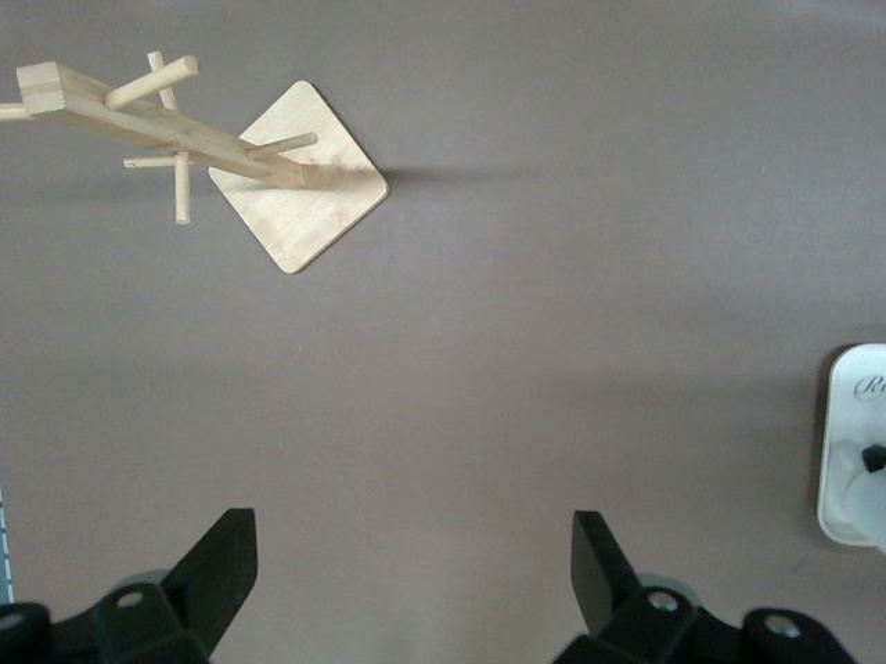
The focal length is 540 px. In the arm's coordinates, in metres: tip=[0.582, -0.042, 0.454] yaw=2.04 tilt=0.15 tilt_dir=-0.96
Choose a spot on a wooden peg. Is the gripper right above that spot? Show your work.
Wooden peg: pixel (186, 68)
Spot straight below the gripper: (498, 348)
Offset right in the image: about -0.144 m
Offset up in the image: about 0.194 m
Image right, in the arm's axes = (cos(yaw), sin(yaw)) = (cos(2.04), sin(2.04)) = (-0.452, 0.892)
Image up, in the arm's axes = (-sin(yaw), cos(yaw)) = (-0.892, -0.452)
Move = offset right * image right + offset up * image up = -0.144 * (-0.452, 0.892) + 0.194 * (-0.892, -0.452) = (-0.108, -0.216) m
Goal = tip + move = (0.582, -0.042) + (-0.108, -0.216) = (0.474, -0.258) m
Length of the move = sqrt((-0.108)^2 + (-0.216)^2) = 0.241 m
Lined up (within 0.02 m)? 0.241 >= 0.02, so no
